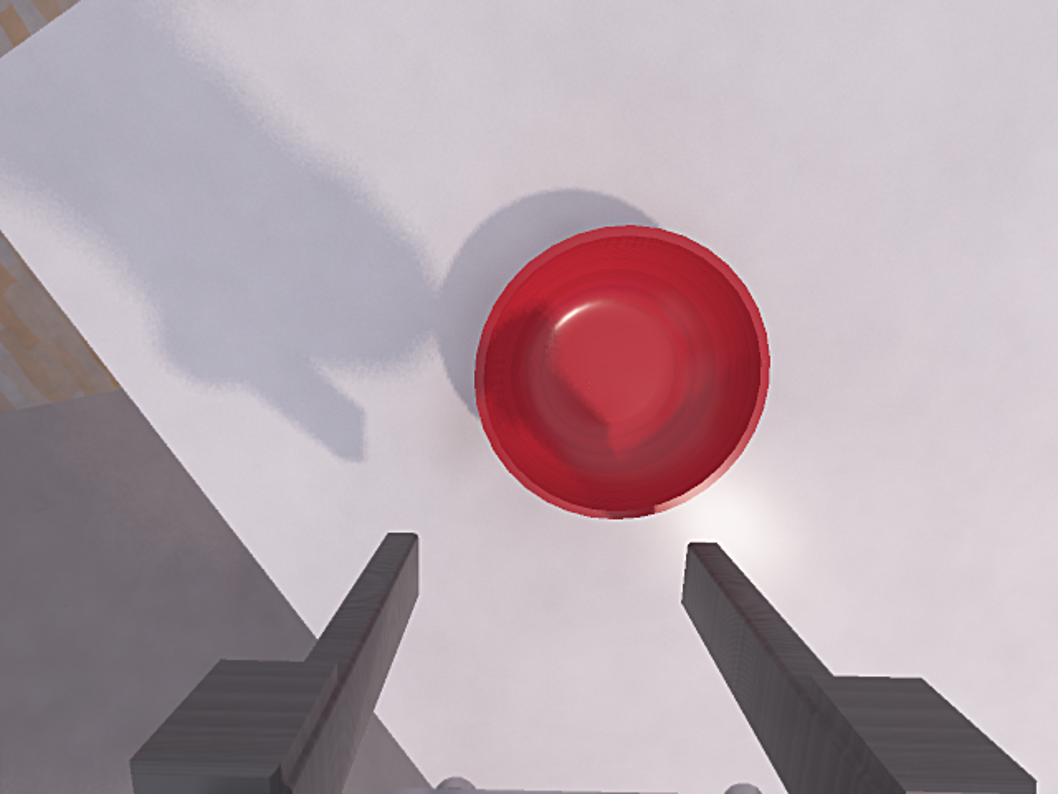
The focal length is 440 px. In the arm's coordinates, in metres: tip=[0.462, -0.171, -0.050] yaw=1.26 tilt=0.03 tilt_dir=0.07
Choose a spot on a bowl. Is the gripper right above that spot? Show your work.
Bowl: at (622, 373)
Going straight down, the gripper lands at: (543, 500)
Error right in the picture ≈ 0.027 m
Error up in the picture ≈ 0.054 m
Picture right, in the arm's axes = (cos(yaw), sin(yaw)) = (cos(1.26), sin(1.26)) = (0.306, 0.952)
Picture up, in the arm's axes = (-sin(yaw), cos(yaw)) = (-0.952, 0.306)
Move = error right × picture right + error up × picture up = 0.027 × (0.306, 0.952) + 0.054 × (-0.952, 0.306) = (-0.043, 0.042) m
New position = tip + move = (0.462, -0.171) + (-0.043, 0.042) = (0.419, -0.129) m
Distance to move = √((-0.043)² + 0.042²) = 0.060 m
Lined up (within 0.02 m)? 0.060 ≥ 0.02, so no
